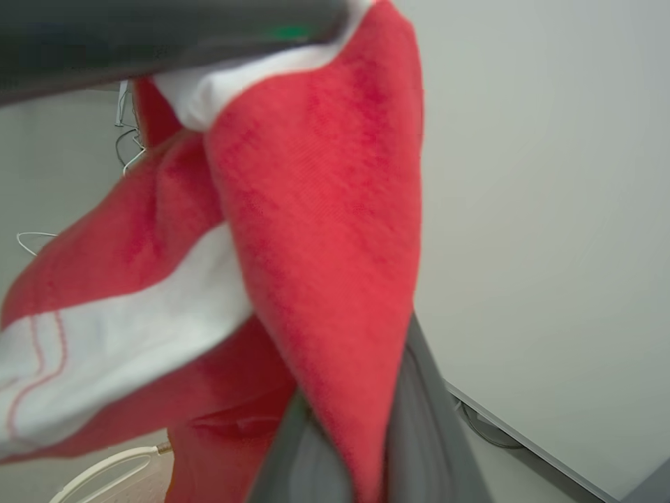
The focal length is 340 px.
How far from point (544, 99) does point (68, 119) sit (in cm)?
204.6

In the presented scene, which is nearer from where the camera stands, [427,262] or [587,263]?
[587,263]

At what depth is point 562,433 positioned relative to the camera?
1.888ft

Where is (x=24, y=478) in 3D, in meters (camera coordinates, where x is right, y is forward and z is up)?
(-0.428, 0.489, -0.314)

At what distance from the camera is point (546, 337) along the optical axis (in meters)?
0.56

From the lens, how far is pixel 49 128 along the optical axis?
61.94 inches

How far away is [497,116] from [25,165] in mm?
1535

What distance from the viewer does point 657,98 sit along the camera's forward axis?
38.8cm

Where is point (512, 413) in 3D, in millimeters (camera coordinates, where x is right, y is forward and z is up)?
(346, 631, -318)

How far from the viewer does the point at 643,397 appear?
478mm

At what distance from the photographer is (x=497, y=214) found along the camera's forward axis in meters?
0.56

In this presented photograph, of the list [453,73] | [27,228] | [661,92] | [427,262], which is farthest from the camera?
[27,228]

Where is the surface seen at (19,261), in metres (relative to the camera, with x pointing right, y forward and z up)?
(-0.747, 0.863, -0.024)

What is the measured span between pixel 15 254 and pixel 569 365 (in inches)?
48.71

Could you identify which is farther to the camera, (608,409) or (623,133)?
(608,409)

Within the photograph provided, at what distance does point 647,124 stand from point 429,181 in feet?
1.09

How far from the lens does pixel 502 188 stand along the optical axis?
546mm

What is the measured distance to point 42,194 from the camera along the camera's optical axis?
1.13 m

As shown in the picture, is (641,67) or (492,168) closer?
(641,67)

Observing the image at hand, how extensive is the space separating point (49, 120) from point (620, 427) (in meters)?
2.29

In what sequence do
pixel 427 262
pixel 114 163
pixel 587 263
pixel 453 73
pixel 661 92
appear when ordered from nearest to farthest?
pixel 661 92 → pixel 587 263 → pixel 453 73 → pixel 427 262 → pixel 114 163

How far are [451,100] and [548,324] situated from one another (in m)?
0.42

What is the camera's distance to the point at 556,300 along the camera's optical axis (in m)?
0.53
